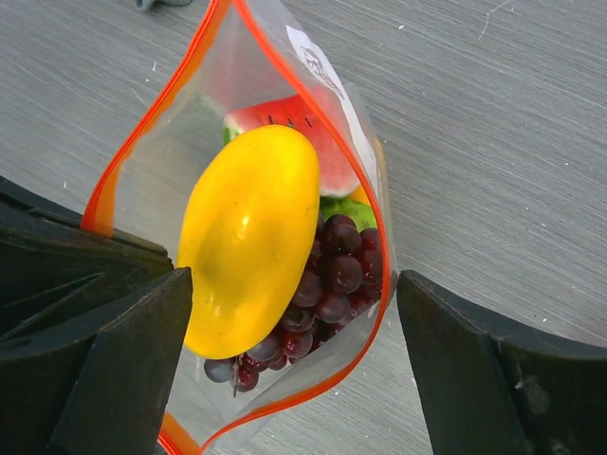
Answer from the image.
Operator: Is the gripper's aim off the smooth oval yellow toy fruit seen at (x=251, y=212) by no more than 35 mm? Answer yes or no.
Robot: yes
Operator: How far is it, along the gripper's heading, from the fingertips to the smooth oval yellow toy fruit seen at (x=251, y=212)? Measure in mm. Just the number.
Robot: 22
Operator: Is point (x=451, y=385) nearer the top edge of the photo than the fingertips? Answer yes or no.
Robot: no
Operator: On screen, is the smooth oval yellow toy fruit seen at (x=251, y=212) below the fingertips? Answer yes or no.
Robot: no
